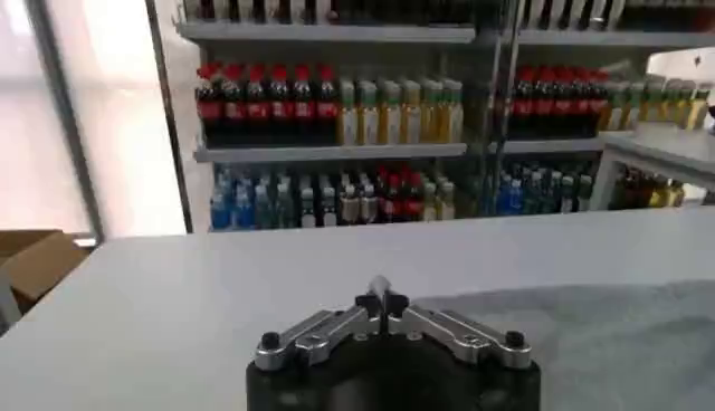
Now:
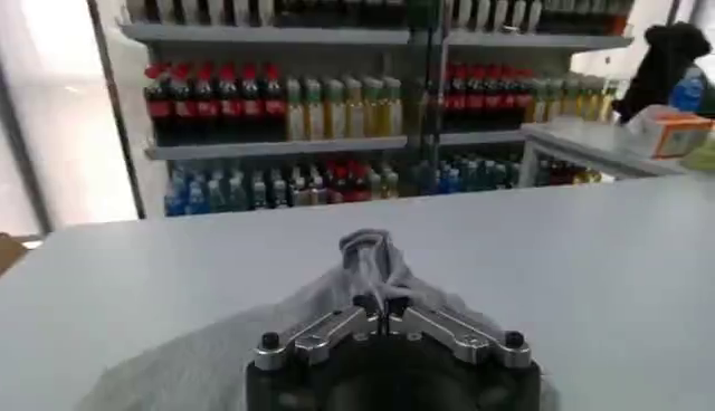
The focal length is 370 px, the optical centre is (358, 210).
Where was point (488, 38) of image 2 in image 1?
[562, 36]
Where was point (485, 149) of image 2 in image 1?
[549, 158]
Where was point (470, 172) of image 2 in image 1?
[534, 183]
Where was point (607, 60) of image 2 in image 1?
[697, 61]
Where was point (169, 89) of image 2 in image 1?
[220, 90]
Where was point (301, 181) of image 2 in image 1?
[350, 189]
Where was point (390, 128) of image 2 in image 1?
[448, 135]
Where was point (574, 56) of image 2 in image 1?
[653, 57]
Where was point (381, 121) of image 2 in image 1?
[439, 126]
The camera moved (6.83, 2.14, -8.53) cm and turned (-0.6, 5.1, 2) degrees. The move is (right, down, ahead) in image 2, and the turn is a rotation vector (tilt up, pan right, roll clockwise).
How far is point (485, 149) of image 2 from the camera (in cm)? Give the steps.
Match in image 1: (549, 158)
Lens distortion: small
Without the rotation = (549, 158) rotated by (0.6, -5.1, -2) degrees = (507, 150)
Disparity in x = 507 - 485 = 22 px
Pixels from centre = 507 - 358 = 149 px
Depth = (focal length * move right - pixels from centre * move ahead) / disparity = (370 * 6.83 - 149 * (-8.53)) / 22 = (2527.1 - (-1270.97)) / 22 = 3798.07 / 22 = 172.6 cm
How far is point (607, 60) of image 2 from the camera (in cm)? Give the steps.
Match in image 1: (697, 61)
Lens distortion: small
Without the rotation = (697, 61) rotated by (0.6, -5.1, -2) degrees = (637, 57)
Disparity in x = 637 - 607 = 30 px
Pixels from centre = 637 - 358 = 279 px
Depth = (focal length * move right - pixels from centre * move ahead) / disparity = (370 * 6.83 - 279 * (-8.53)) / 30 = (2527.1 - (-2379.87)) / 30 = 4906.97 / 30 = 163.6 cm
